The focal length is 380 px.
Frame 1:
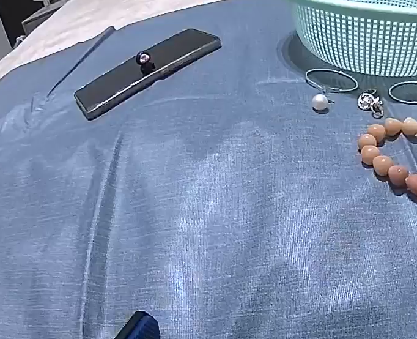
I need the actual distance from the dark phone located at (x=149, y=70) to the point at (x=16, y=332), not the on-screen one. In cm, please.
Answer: 26.5 cm
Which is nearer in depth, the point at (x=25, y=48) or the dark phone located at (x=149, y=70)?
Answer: the dark phone located at (x=149, y=70)
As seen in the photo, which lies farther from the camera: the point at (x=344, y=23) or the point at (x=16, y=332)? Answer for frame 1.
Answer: the point at (x=344, y=23)
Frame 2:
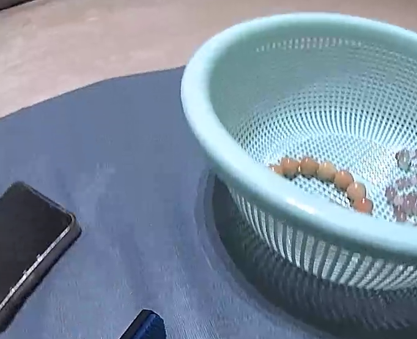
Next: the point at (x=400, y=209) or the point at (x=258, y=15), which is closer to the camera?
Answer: the point at (x=400, y=209)
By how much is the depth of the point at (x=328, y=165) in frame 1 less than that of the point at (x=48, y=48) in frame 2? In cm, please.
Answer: 31.9 cm
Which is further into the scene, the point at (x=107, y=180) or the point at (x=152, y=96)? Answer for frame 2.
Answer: the point at (x=152, y=96)
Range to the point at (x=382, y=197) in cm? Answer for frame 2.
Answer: 22.7 cm
